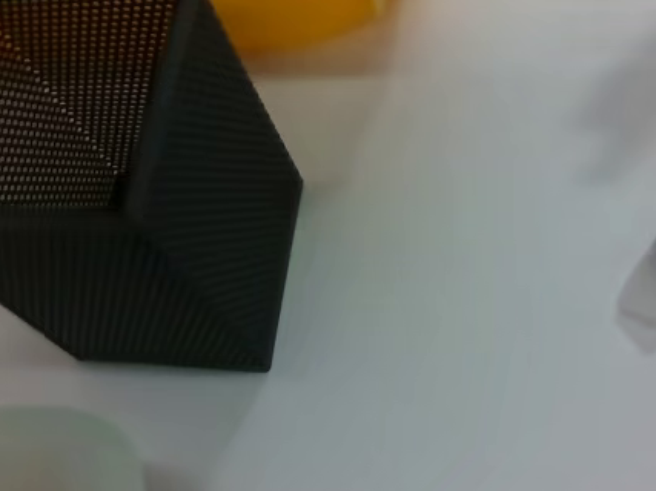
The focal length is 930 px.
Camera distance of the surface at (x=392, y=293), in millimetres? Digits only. 298
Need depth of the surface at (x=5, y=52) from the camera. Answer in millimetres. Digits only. 269
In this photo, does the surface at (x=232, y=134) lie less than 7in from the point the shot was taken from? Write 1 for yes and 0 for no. 0
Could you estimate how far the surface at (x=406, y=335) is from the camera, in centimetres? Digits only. 29.0
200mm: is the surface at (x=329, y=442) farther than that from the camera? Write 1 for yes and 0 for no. 1
